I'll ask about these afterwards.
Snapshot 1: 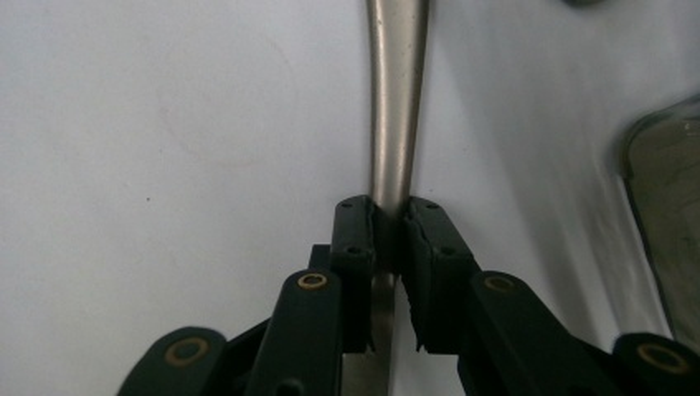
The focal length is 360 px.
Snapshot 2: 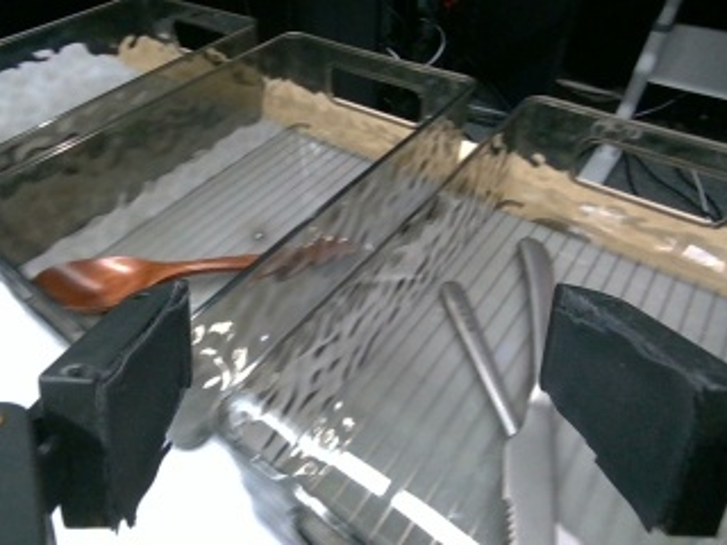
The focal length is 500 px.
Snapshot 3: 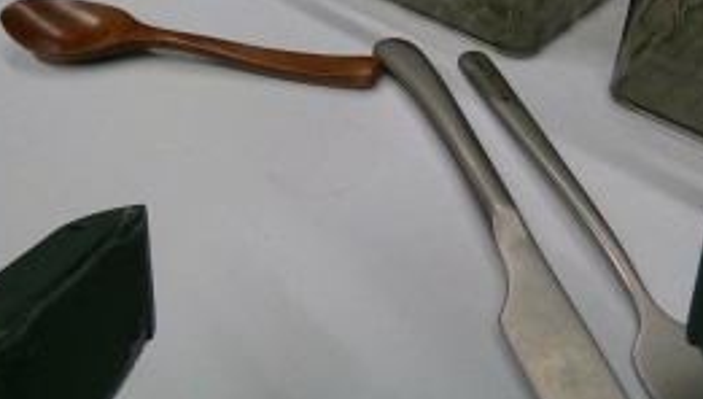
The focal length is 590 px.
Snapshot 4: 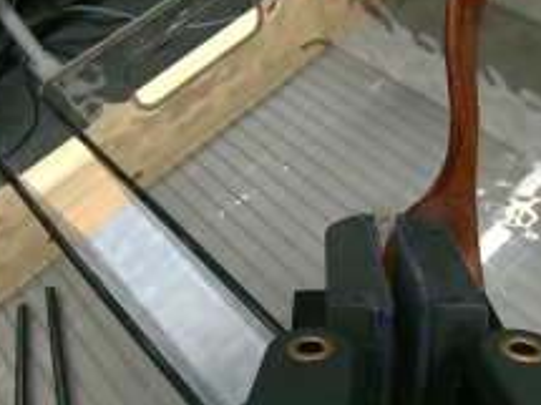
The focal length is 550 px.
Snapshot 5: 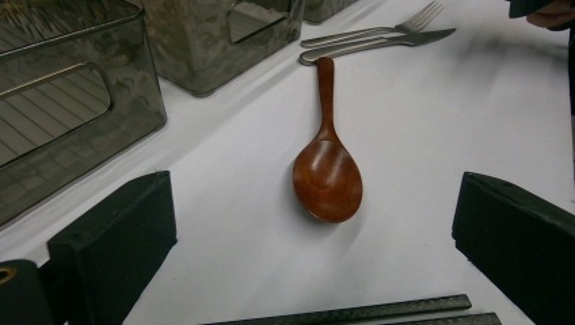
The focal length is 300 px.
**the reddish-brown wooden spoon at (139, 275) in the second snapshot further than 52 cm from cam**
Nope

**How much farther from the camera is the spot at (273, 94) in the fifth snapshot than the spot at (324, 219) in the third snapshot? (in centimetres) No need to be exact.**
6 cm

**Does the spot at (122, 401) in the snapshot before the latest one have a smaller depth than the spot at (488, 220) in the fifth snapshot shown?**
Nope

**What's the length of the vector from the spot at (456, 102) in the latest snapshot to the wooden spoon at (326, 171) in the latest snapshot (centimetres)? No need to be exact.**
17 cm

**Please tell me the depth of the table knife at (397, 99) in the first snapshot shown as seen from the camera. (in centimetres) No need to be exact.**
9 cm

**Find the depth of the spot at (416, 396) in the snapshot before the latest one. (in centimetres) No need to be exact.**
8 cm

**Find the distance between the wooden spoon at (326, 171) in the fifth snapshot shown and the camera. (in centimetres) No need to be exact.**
17 cm

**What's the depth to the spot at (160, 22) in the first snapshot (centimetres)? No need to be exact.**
9 cm

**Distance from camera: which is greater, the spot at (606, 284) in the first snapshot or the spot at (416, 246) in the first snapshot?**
The spot at (606, 284) in the first snapshot

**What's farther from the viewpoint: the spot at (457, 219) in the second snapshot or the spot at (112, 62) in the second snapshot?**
The spot at (112, 62) in the second snapshot

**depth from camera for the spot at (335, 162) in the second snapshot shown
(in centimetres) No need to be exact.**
37 cm

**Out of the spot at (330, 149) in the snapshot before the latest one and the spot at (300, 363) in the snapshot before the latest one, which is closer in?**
The spot at (300, 363) in the snapshot before the latest one

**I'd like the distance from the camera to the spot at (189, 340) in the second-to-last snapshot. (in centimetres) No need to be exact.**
25 cm

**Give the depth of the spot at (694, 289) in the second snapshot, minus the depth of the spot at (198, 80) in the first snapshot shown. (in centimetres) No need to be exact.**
20 cm

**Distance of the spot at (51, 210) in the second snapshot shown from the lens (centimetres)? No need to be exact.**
28 cm

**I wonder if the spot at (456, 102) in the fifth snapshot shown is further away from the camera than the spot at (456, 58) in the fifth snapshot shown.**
Nope

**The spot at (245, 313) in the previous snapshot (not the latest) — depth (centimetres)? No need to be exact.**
25 cm

